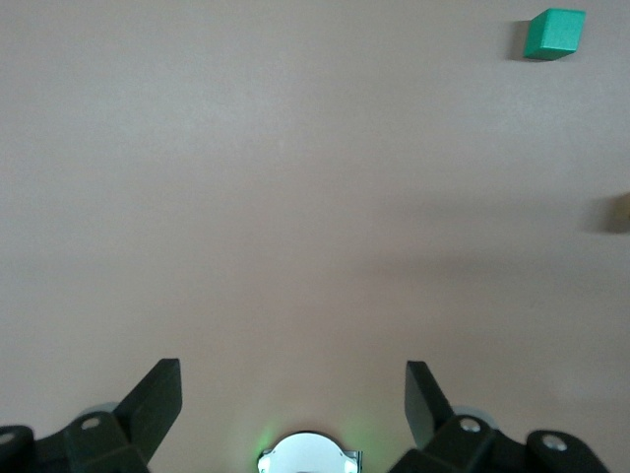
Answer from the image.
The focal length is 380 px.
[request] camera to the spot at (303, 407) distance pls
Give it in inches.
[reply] 27.6 in
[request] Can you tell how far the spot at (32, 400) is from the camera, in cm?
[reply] 72.4 cm
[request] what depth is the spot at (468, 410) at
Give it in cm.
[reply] 68.3 cm
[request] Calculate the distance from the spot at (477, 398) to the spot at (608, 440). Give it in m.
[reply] 0.252 m
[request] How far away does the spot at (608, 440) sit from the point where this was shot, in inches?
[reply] 27.0 in
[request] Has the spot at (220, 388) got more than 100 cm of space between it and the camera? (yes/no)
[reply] no
